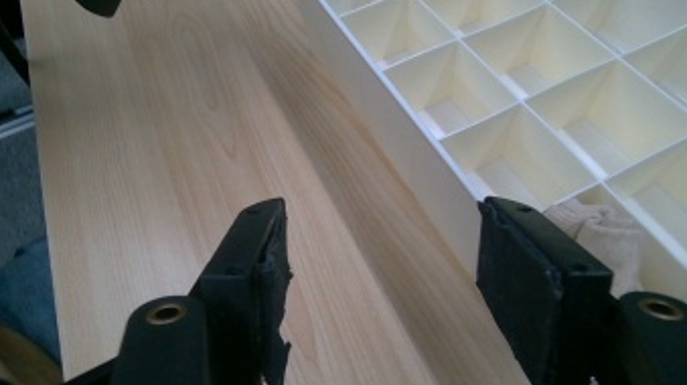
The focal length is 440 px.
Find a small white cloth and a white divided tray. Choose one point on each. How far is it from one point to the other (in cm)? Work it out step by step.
Small white cloth: pixel (606, 234), depth ≈ 17.4 cm
White divided tray: pixel (594, 92), depth ≈ 25.5 cm
Offset across the image ≈ 8.7 cm
Depth offset = 25.5 − 17.4 = 8.1 cm
Straight-line distance = √(offset across the image² + depth offset²) = √(8.7² + 8.1²) = 11.9 cm
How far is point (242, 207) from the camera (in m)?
0.270
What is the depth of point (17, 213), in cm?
109.1
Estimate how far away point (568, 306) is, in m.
0.069
